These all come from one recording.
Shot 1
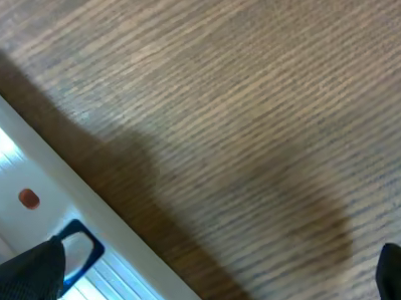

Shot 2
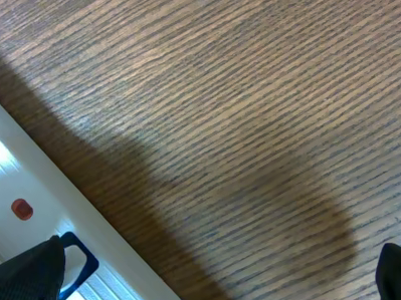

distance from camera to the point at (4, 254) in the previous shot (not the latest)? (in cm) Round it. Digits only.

11

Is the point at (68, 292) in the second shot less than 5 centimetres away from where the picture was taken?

No

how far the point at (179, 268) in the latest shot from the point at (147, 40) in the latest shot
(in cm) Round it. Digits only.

8

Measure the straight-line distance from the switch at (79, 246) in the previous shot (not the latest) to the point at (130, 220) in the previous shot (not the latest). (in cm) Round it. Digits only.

2

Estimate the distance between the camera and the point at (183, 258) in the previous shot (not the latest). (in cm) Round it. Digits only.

12

